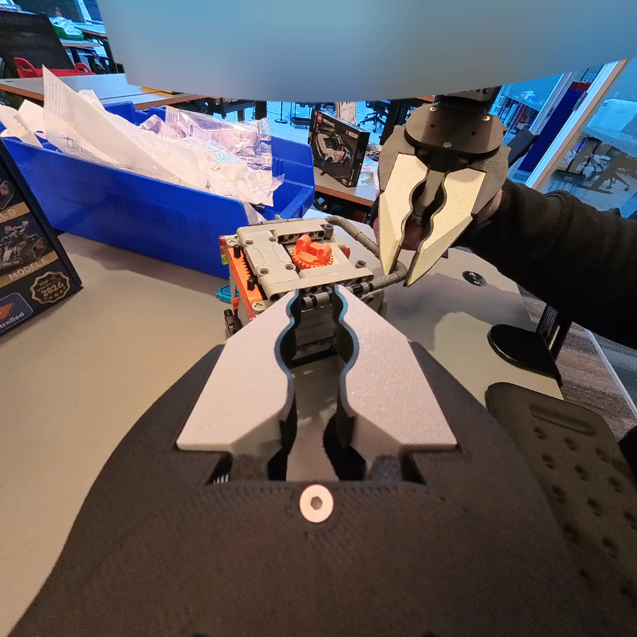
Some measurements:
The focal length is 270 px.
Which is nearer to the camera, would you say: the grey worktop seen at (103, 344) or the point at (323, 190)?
It looks like the grey worktop seen at (103, 344) is nearer.
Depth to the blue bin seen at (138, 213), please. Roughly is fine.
The camera is 27 centimeters from the blue bin seen at (138, 213).
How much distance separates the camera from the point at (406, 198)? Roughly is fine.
Roughly 19 centimeters from the viewpoint.
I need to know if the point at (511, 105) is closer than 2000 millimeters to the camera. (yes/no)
no
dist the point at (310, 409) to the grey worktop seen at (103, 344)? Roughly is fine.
Close to 18 centimeters.
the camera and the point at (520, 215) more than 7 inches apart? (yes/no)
yes
